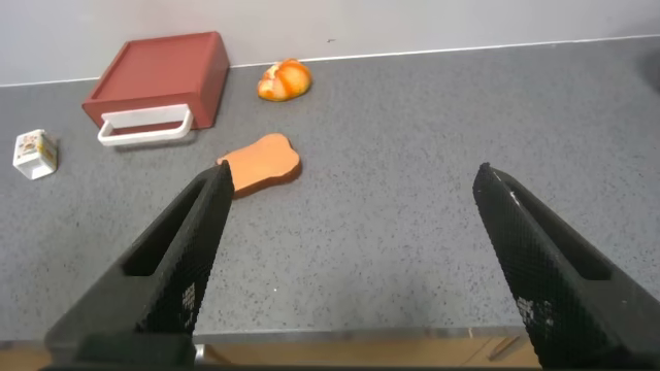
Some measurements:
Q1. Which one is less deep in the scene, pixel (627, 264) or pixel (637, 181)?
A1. pixel (627, 264)

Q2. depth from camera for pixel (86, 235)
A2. approximately 18.6in

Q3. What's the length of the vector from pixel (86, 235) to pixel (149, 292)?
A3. approximately 20.1in

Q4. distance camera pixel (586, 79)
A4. approximately 23.6in

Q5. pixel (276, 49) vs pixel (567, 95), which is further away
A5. pixel (276, 49)

